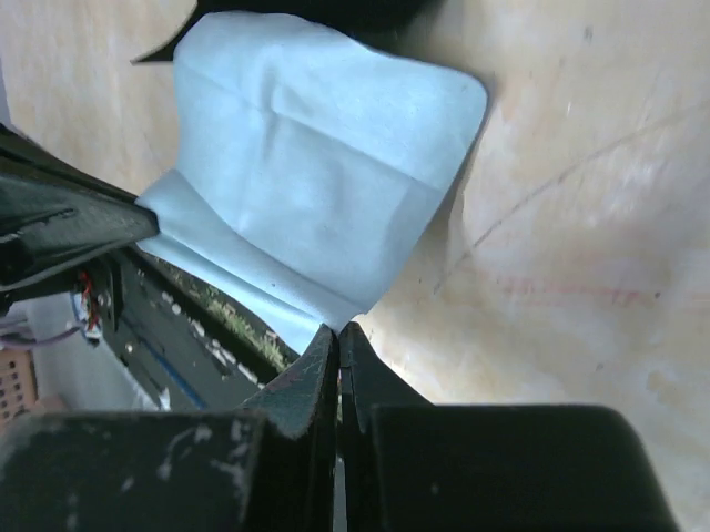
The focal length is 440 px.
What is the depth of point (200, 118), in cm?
18.0
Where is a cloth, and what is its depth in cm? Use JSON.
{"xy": [324, 144], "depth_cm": 15.6}
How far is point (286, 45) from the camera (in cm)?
15.2
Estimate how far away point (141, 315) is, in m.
0.369
